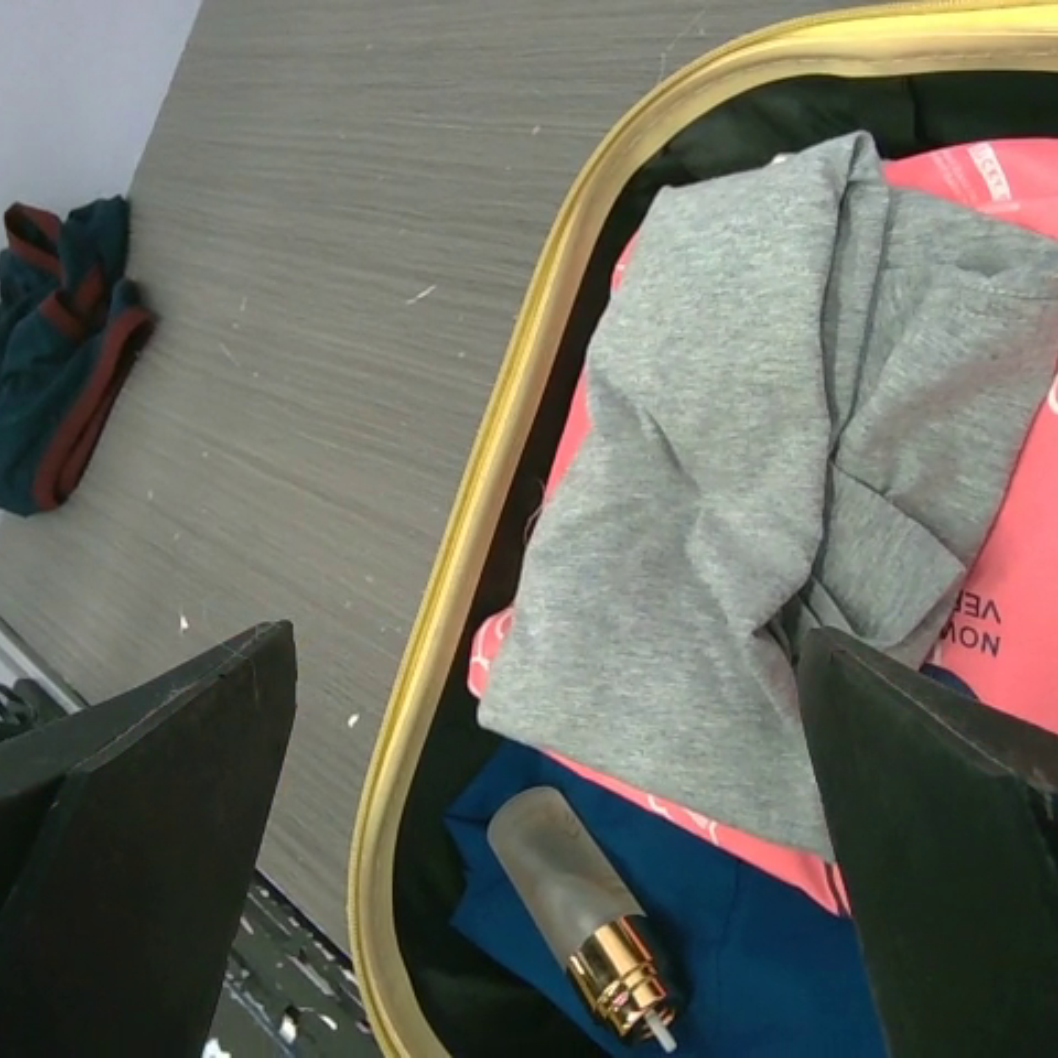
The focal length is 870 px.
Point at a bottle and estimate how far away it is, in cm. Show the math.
Pixel: (580, 913)
Opposite edges: (551, 950), (634, 895)
Size in pixels = √((634 - 551)² + (950 - 895)²) = 100 px
Real size ≈ 3.8 cm
Depth = focal length · real size / size in pixels = 870 · 3.8 / 100 = 33.1 cm
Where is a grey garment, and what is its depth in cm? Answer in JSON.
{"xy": [790, 441], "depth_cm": 26.8}
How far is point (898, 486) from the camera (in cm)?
25.6
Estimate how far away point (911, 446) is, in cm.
25.3
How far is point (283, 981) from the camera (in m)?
0.507
